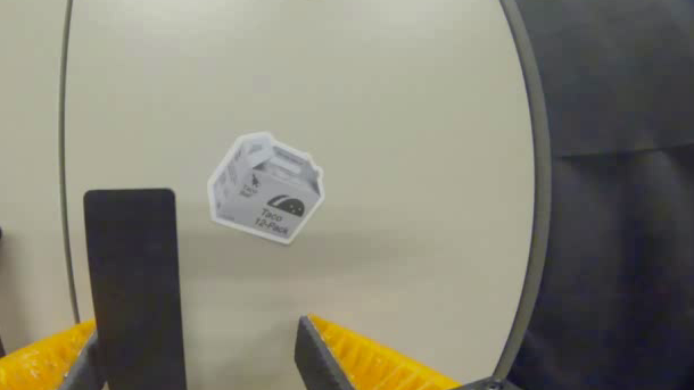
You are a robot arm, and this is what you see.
What's the camera's distance to the point at (350, 373)?
Options: 0.288 metres | 0.176 metres | 0.108 metres
0.108 metres
How far off is the point at (322, 88) from whoever took this picture?
Options: 0.335 metres | 0.228 metres | 0.156 metres
0.156 metres
The point at (319, 238) or the point at (344, 339): which one is nearer the camera?
Options: the point at (319, 238) | the point at (344, 339)
the point at (344, 339)
Tell me how much more distant the point at (205, 363) is than the point at (90, 56). Measure in meters.
0.029 metres
distance from camera to the point at (200, 255)?
Options: 0.015 metres | 0.138 metres | 0.031 metres | 0.066 metres
0.138 metres
distance from the point at (200, 255) to the point at (322, 88)?
Options: 0.049 metres | 0.097 metres
0.097 metres
Work out how far the point at (319, 238) is from the point at (344, 339).
Options: 0.051 metres | 0.016 metres | 0.023 metres | 0.034 metres
0.051 metres
